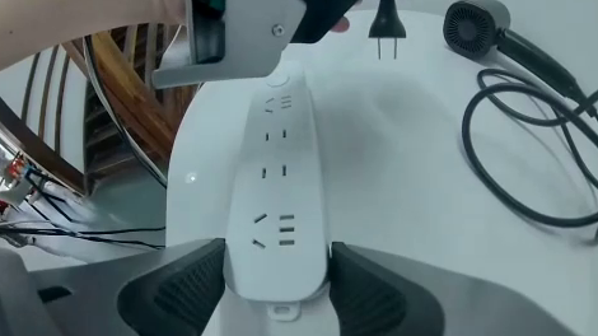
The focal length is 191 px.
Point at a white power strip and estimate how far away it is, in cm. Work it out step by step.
Location: (279, 197)
Opposite edges: (233, 183), (322, 183)
Size in pixels = 322 - 233 = 89 px
Real size ≈ 5.2 cm
Depth = focal length × real size / size in pixels = 191 × 5.2 / 89 = 11.2 cm
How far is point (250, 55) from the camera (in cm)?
8.4
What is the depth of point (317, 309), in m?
0.087
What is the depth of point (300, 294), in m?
0.074
